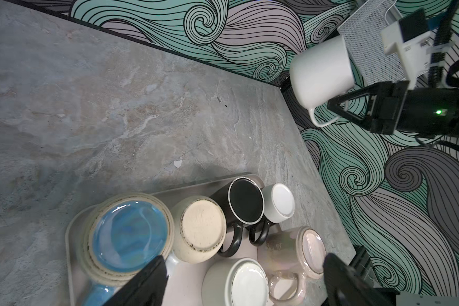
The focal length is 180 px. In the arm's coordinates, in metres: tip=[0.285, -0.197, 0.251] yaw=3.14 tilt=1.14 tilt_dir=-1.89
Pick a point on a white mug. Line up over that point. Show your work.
White mug: pixel (321, 76)
Going straight down, the gripper lands at: (148, 278)
Offset right in the image ≈ 0.131 m
Offset up in the image ≈ 0.240 m
Image right, in the arm's axes = (cos(yaw), sin(yaw)) = (cos(3.14), sin(3.14)) = (-1.000, 0.002)
Image up, in the arm's axes = (-sin(yaw), cos(yaw)) = (-0.002, -1.000)
Move = offset right · image right + offset up · image up = 0.131 · (-1.000, 0.002) + 0.240 · (-0.002, -1.000) = (-0.131, -0.240) m
Target = tip + move = (0.285, -0.197) + (-0.131, -0.240) = (0.154, -0.437) m
Distance to move = √((-0.131)² + (-0.240)²) = 0.273 m
Lined up before moving (within 0.02 m)? 0.273 ≥ 0.02, so no
